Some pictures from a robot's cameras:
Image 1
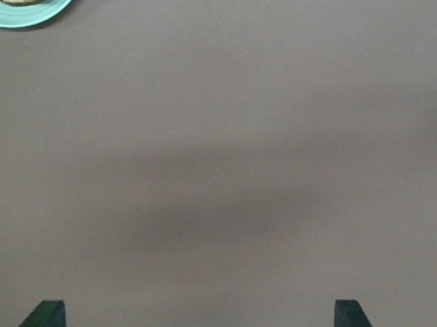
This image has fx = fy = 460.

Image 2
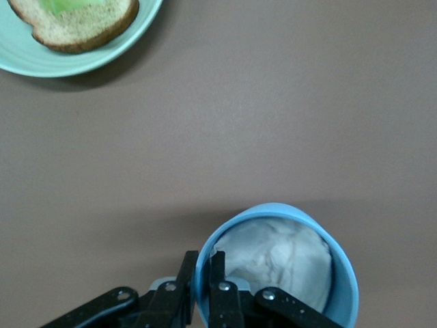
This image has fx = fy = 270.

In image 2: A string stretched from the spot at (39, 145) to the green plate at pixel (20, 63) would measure 69mm.
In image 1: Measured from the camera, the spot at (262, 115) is 602mm away.
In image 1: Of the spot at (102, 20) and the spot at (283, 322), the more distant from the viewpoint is the spot at (283, 322).
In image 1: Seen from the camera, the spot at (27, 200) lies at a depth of 626mm.
